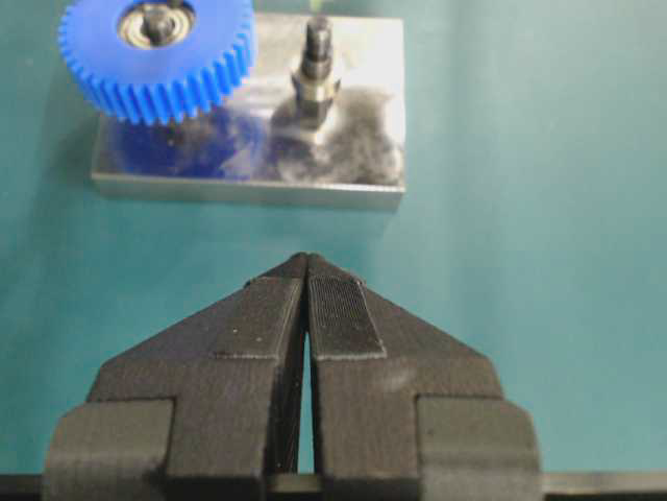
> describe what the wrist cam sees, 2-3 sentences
A black gripper with its two fingertips nearly together points in from the bottom of the frame. Ahead of it, a shiny metal block sits on a green-blue surface, with a blue toothed gear at its left side and a bare upright metal post on the right. The rest of the surface in view is mostly clear.
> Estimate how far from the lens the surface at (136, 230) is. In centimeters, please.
28.8 centimeters.
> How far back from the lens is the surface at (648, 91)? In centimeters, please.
32.1 centimeters.
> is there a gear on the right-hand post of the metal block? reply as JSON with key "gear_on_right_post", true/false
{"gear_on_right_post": false}
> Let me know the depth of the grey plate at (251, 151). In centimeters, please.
28.1 centimeters.
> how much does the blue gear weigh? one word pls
Unknown
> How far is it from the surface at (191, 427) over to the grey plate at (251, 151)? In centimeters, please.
21.4 centimeters.
